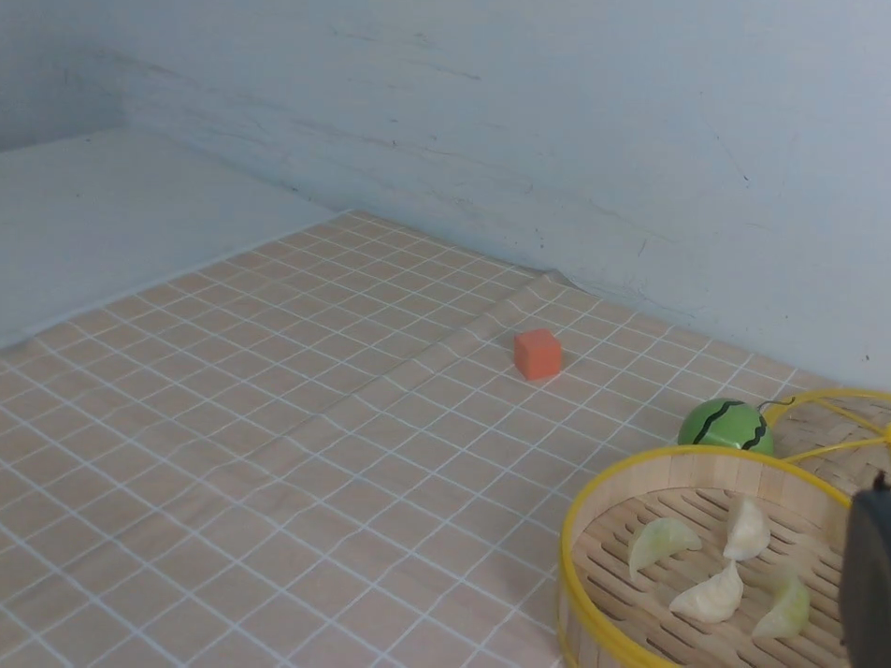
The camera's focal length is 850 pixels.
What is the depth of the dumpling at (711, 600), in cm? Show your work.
Actual size ≈ 4.4 cm
Endpoints: (687, 616), (741, 582)
Size in the image = √((741 - 687)² + (616 - 582)²) = 64 px
Distance from the camera = focal length × actual size / size in the image = 850 × 4.4 / 64 = 58.4 cm
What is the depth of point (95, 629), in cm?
57.8
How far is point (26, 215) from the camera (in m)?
1.208
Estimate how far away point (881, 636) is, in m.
0.083
